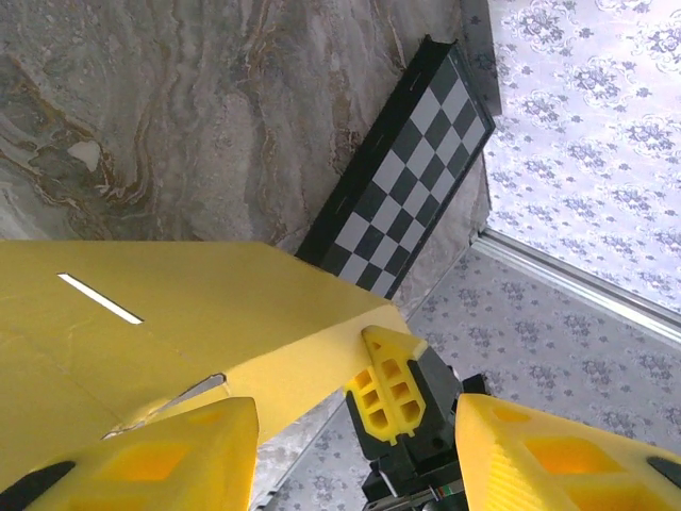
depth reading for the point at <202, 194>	37 centimeters
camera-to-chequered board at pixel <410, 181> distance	51 centimeters
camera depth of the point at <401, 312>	74 centimeters
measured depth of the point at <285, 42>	36 centimeters
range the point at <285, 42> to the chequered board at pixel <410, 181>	22 centimeters
